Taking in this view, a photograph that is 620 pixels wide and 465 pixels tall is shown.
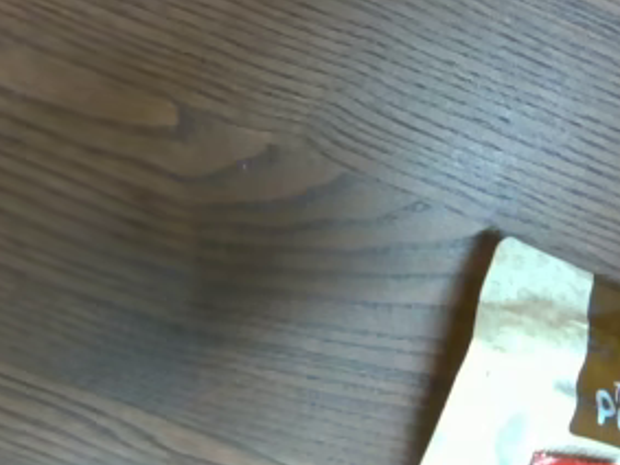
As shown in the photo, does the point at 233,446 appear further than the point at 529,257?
Yes

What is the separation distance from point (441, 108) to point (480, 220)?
4.6 cm

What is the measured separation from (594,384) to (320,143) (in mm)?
137

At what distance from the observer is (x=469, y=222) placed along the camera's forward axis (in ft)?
0.929

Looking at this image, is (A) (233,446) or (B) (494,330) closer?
(B) (494,330)

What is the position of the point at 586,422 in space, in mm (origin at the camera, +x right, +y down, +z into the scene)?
(101, 69, 255)

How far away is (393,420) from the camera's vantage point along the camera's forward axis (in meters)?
0.295

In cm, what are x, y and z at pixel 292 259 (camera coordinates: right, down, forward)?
(-0.7, 1.1, 28.5)

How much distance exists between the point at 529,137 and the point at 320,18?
9.2 centimetres

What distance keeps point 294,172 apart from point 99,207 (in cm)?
7.8

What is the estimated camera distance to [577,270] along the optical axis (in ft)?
0.899

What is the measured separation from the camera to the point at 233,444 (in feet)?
0.972

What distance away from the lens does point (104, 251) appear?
0.932ft

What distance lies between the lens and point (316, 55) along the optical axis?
274 millimetres

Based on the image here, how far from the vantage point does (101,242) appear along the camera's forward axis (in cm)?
28.3

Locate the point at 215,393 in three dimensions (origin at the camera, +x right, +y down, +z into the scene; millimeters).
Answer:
(-39, 67, 293)

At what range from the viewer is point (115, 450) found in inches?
11.67

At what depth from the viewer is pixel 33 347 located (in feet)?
0.951

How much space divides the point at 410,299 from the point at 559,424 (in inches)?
2.89

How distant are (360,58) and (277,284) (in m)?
0.093
